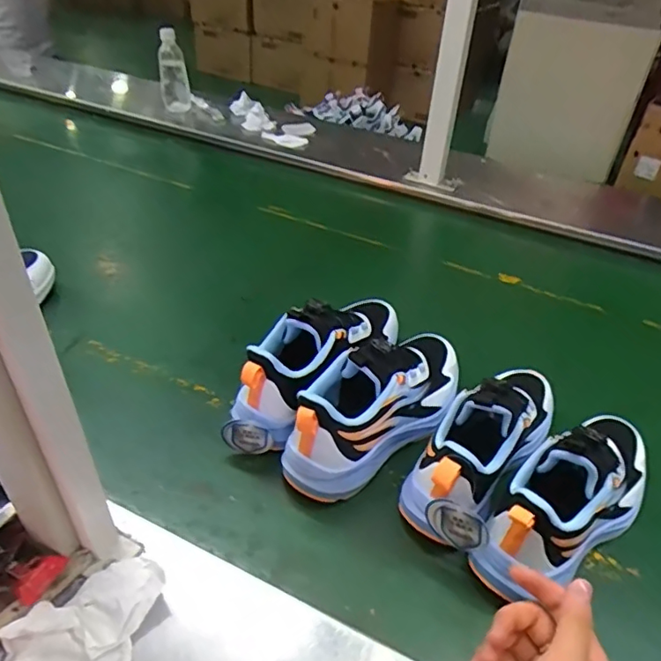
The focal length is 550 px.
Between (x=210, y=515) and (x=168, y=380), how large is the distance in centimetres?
19.6

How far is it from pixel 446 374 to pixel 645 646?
305 mm

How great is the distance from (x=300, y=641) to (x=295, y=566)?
0.261 feet

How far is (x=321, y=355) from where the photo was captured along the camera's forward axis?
0.551 metres

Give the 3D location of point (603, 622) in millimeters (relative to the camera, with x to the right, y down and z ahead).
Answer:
(227, 244, 443)

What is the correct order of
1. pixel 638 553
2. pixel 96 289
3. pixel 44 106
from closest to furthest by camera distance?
pixel 638 553 → pixel 96 289 → pixel 44 106

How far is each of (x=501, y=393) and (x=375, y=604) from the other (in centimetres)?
21.0

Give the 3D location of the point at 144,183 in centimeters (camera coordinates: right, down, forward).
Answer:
(-36.3, -28.6, 110.2)

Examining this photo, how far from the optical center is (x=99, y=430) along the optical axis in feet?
2.013

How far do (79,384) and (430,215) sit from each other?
2.279 feet

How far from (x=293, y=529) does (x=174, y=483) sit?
5.26 inches

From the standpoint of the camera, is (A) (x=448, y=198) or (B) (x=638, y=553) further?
(A) (x=448, y=198)

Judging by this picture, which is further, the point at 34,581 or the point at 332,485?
the point at 332,485

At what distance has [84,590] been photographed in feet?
1.309

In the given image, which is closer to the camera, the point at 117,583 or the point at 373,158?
the point at 117,583

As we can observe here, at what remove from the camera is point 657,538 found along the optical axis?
513 mm

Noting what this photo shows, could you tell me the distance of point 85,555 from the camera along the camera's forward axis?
0.424 m

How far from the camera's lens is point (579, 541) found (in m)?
0.432

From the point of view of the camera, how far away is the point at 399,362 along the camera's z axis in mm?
531

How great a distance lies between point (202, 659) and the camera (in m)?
0.384

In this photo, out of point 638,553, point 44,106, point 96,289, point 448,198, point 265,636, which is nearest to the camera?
point 265,636

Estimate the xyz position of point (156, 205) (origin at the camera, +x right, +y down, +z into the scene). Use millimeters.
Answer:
(-350, -250, 1129)

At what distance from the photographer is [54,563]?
16.19 inches
